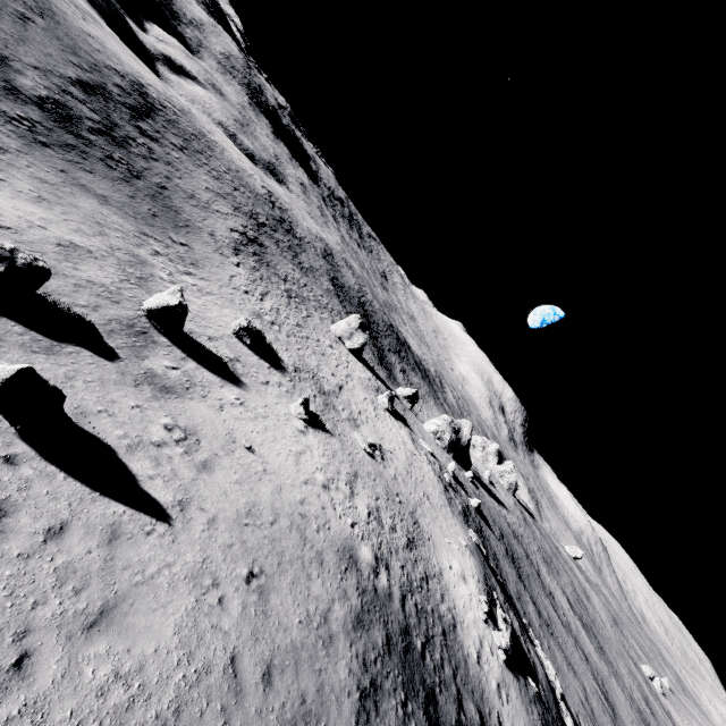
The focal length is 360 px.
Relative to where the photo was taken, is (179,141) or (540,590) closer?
(179,141)

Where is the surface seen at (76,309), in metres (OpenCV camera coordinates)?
(-11.71, -2.20, 14.84)

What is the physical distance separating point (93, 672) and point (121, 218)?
30379 millimetres

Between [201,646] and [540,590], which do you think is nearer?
[201,646]

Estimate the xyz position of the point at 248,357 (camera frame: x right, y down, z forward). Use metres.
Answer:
(-8.17, -0.37, 26.00)

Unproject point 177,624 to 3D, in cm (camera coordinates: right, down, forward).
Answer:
(-406, 572, 794)

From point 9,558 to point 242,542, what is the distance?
5.80 meters

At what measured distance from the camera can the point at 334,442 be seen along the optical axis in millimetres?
25594

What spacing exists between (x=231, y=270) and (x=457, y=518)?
34413 millimetres

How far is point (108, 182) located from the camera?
1142 inches

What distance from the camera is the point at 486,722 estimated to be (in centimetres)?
1667

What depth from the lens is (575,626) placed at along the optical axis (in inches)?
2421

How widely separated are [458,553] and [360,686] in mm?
18390

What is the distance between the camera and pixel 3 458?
7.83 m

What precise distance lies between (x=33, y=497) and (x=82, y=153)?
31.5 meters

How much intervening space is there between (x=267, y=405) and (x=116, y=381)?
9.88 metres

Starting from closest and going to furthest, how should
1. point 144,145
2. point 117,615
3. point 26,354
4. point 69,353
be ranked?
point 117,615, point 26,354, point 69,353, point 144,145

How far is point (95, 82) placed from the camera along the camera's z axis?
36.7 m

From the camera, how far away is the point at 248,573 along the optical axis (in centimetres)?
1059

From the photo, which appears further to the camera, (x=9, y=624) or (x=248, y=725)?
(x=248, y=725)

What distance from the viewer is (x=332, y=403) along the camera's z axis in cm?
3288

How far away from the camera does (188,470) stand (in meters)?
12.0

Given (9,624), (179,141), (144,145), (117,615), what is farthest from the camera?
(179,141)
